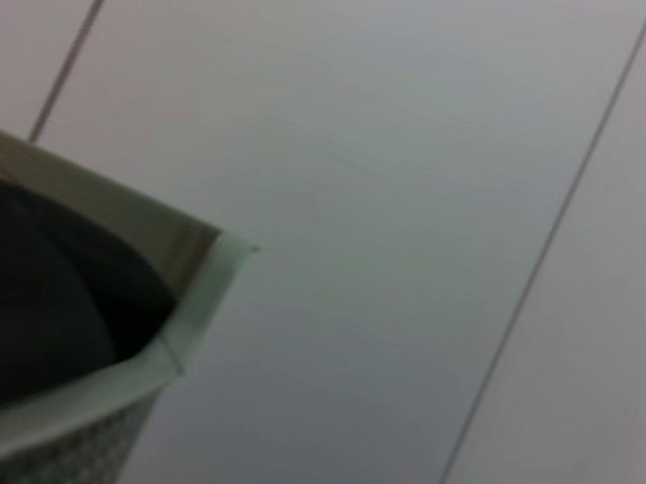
Find how much deeper the spot at pixel (558, 339) is than the pale wall at (424, 200) in this image. Report lengths in cm. Answer in a sentence.
The gap is 11.3 cm.

What's the z-distance of the spot at pixel (246, 119) from the camera? Report lengths in cm. Tell me briefly.
41.1 cm or so.

Find the distance between the spot at pixel (620, 213) and the camera. Report lengths in cm. Answer in a sentence.
Its depth is about 62.7 cm.

